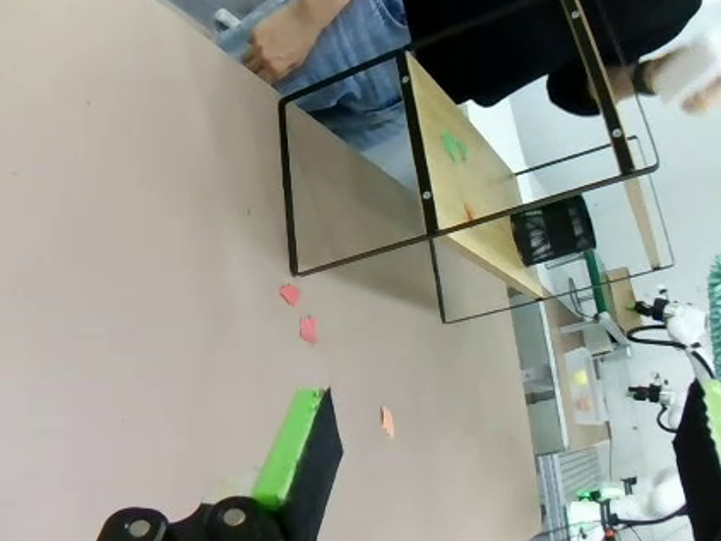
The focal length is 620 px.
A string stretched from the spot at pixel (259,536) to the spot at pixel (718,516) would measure 8 centimeters.
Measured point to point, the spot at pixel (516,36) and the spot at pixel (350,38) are 26 centimeters apart.
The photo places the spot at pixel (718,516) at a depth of 10 centimeters.
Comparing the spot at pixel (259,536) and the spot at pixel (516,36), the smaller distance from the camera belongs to the spot at pixel (259,536).
